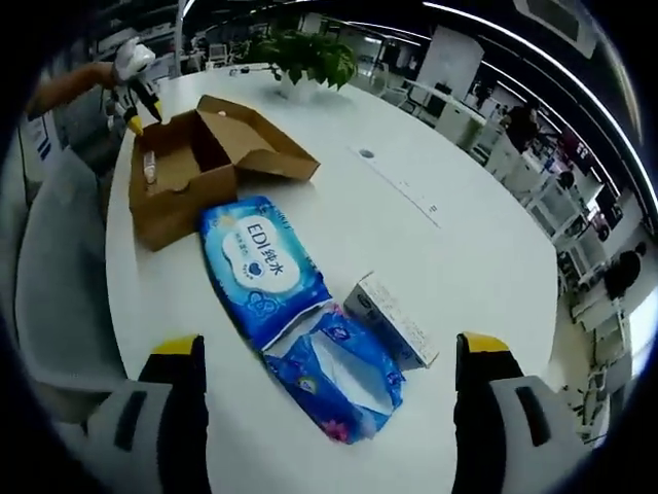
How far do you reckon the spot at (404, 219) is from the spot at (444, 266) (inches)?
Roughly 4.5 inches
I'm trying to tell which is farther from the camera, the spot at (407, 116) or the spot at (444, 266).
The spot at (407, 116)
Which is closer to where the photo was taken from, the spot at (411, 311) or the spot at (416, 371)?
The spot at (416, 371)
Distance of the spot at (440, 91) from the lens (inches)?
Roughly 144.2 inches
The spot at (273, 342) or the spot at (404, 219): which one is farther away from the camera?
The spot at (404, 219)
